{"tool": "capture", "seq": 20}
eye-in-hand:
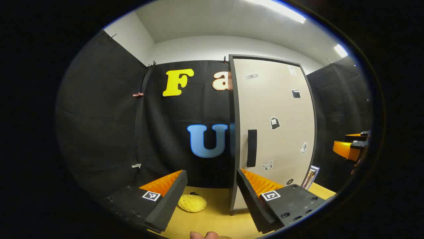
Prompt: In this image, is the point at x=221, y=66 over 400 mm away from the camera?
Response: Yes

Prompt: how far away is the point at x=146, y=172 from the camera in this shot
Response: The point at x=146, y=172 sits about 707 mm away.

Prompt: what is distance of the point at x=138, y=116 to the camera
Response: Approximately 792 mm.

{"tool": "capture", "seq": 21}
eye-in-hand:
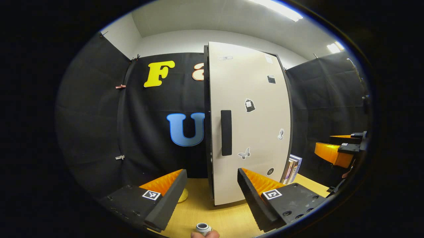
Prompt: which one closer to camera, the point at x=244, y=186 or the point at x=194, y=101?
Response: The point at x=244, y=186 is the nearer one.

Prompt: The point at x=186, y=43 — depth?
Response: Looks like 909 mm.

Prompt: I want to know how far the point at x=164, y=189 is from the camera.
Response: It's roughly 83 mm from the lens.

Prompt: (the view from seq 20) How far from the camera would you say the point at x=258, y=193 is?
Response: The depth is 67 mm.

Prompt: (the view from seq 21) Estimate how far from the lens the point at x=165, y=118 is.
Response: I'd say 831 mm.

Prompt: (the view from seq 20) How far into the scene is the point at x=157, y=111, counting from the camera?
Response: It's roughly 843 mm from the lens.

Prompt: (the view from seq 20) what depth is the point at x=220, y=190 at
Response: The camera is 725 mm from the point at x=220, y=190.

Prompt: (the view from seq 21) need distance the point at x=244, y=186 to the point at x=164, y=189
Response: About 95 mm apart.

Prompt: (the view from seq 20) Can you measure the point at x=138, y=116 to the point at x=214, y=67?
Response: About 907 mm apart.

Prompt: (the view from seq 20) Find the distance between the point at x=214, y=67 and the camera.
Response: Around 962 mm.

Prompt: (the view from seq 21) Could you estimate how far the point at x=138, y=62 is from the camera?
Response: Somewhere near 805 mm.

